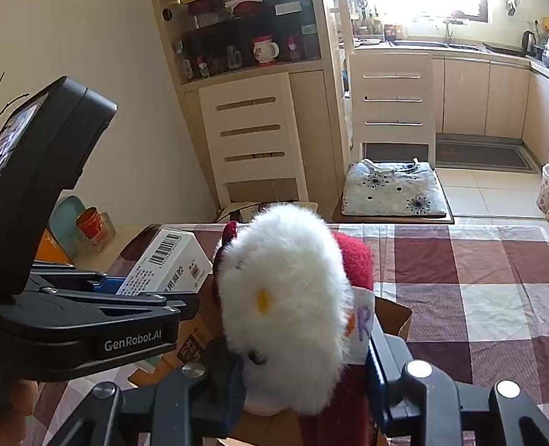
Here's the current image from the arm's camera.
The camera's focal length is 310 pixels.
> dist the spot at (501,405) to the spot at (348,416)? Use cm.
4.9 cm
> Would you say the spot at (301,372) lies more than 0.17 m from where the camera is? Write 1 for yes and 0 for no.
0
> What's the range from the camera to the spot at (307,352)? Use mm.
75 mm
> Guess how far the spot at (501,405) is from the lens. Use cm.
4.9 cm
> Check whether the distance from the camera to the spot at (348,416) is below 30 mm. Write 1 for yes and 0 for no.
0
